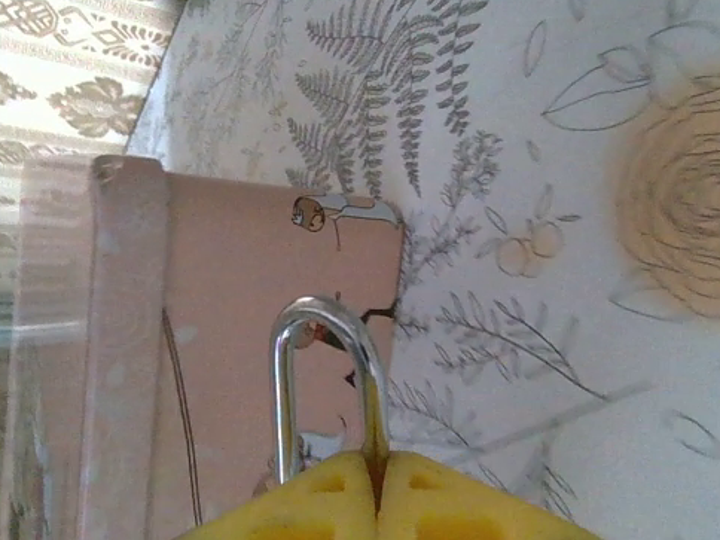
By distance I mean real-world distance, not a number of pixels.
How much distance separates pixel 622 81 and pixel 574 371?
0.204 feet

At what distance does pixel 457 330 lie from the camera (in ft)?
0.51

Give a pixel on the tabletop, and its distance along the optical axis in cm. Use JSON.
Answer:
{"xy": [603, 402], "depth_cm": 12.0}

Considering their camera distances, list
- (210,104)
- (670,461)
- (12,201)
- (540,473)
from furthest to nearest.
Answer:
(12,201) > (210,104) > (540,473) > (670,461)

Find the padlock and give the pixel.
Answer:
[283, 386]

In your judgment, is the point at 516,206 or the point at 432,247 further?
the point at 432,247

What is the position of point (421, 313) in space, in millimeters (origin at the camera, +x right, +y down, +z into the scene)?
(18, 12, 167)

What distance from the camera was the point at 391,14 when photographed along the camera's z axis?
0.18 metres

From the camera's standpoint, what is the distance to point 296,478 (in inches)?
3.21

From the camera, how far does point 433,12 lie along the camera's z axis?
0.17 meters

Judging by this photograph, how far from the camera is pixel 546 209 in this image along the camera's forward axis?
134mm

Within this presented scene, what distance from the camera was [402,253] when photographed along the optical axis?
0.574 feet

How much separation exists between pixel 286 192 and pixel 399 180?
43 mm

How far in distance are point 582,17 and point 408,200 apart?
0.07 metres

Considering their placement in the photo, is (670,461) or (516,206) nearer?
(670,461)

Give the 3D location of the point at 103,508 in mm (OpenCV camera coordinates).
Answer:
(-56, 52, 128)

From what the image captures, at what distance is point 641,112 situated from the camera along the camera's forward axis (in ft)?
0.38

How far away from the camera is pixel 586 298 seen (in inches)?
4.89

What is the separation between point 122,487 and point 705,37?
15.1 cm
